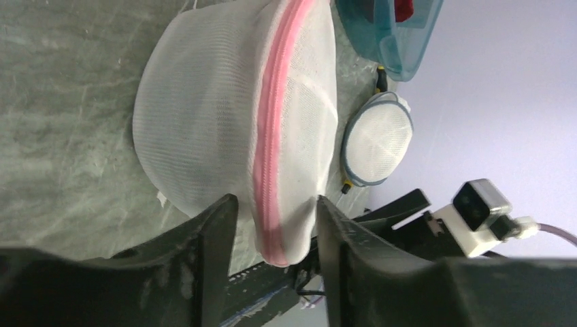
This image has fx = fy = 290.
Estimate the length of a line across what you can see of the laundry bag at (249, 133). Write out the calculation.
Physical span: about 12.8 cm
Opposite edges: (133, 133), (335, 133)
Span in the image = 335 - 133 = 202 px
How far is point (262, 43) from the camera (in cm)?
12.0
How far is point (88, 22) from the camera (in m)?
0.17
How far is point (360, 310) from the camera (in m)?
0.06
